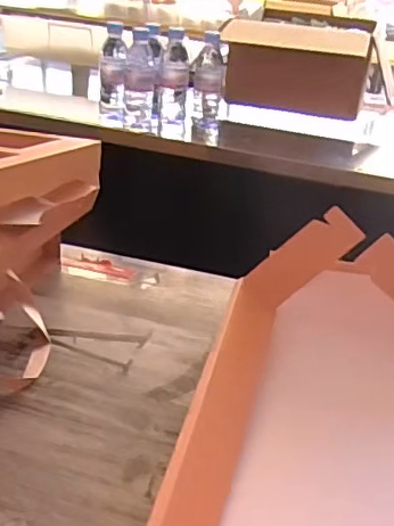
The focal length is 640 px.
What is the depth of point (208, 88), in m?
1.240
